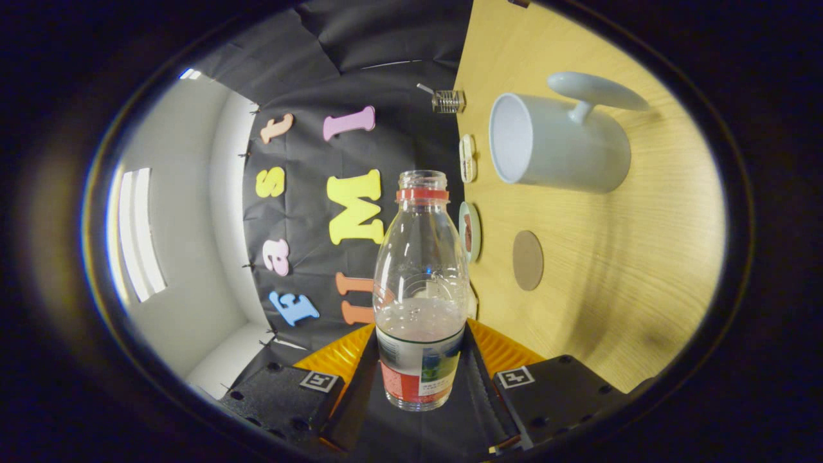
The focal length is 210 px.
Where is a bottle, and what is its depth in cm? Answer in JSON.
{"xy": [421, 271], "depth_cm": 9.9}
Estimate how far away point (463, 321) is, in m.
0.107
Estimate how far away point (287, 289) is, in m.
1.134
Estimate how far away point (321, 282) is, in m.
1.047
